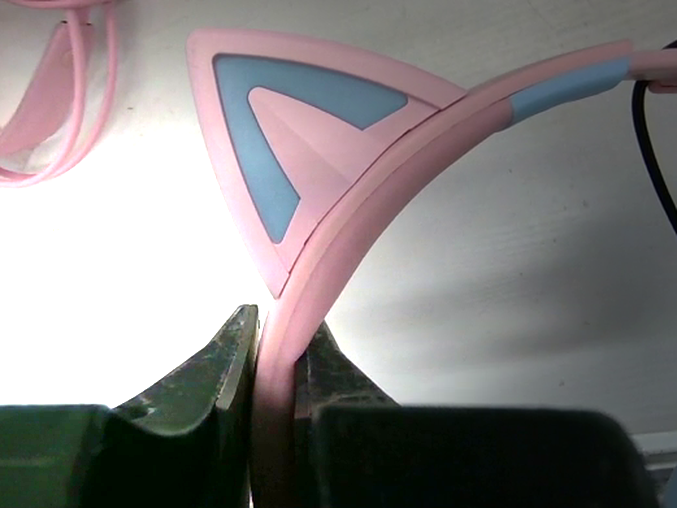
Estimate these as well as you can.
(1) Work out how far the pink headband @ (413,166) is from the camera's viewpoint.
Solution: Approximately 10 cm.
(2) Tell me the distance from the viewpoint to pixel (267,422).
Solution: 10 cm, roughly.
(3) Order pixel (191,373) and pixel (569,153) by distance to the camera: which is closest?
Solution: Going with pixel (191,373).
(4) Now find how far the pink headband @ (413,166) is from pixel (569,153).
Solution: Somewhere around 21 cm.
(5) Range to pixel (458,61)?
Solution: Estimated at 27 cm.
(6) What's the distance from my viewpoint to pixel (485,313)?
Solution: 30 cm, roughly.
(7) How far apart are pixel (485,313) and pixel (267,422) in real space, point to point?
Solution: 22 cm
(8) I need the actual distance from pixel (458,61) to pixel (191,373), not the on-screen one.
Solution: I'd say 23 cm.
